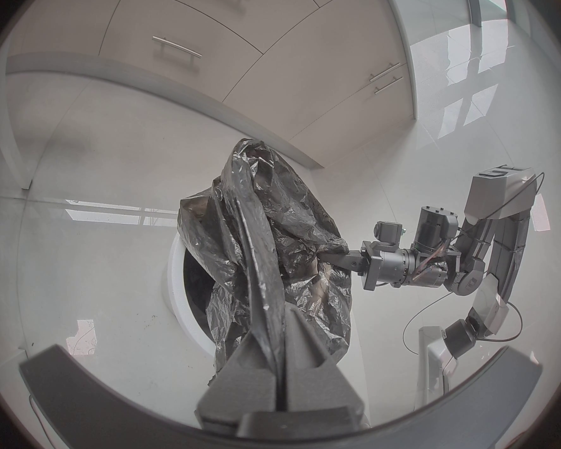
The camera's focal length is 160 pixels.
From the camera's viewpoint, the farther of pixel x=228, y=113 and pixel x=417, y=254 is pixel x=228, y=113.
In terms of distance to the camera, between pixel x=365, y=272 and pixel x=374, y=86 the larger belongs to pixel x=374, y=86.
The camera sees pixel x=162, y=200 at a depth of 13.8 inches.
